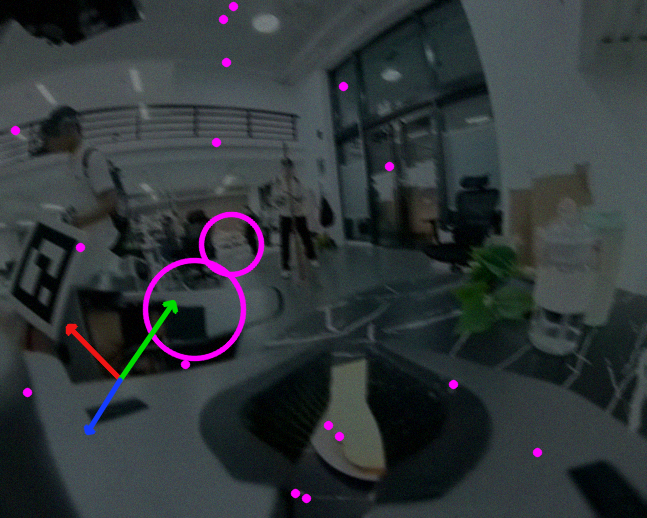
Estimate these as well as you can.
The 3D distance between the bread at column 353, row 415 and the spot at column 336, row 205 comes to 470 cm.
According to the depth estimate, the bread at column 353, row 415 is 20 cm from the camera.
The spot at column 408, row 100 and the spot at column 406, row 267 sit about 283 cm from each other.
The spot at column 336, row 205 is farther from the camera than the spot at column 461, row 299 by 435 cm.
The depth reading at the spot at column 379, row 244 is 437 cm.
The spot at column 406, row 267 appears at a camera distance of 286 cm.
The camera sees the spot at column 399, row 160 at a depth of 347 cm.
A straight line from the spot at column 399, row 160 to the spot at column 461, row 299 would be 381 cm long.
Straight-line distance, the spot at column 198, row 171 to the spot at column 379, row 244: 445 cm.
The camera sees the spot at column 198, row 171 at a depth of 436 cm.
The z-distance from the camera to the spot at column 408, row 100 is 289 cm.
